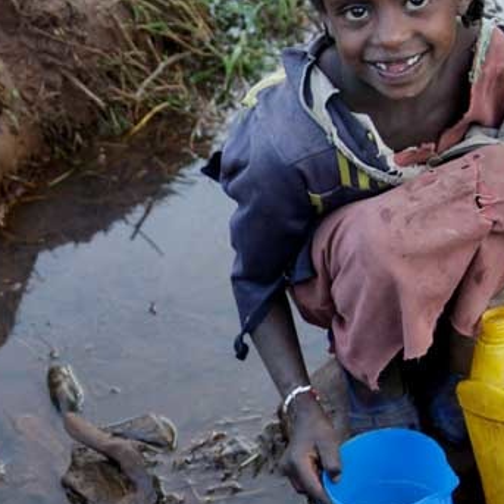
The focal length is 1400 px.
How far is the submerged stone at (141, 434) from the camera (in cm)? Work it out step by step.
Endpoints: (107, 426), (175, 446)
Real span ≈ 14.9 cm
Span in pixels = sqrt((175 - 107)^2 + (446 - 426)^2) = 71 px
Distance from the camera = focal length * real span / span in pixels = 1400 * 14.9 / 71 = 293.8 cm
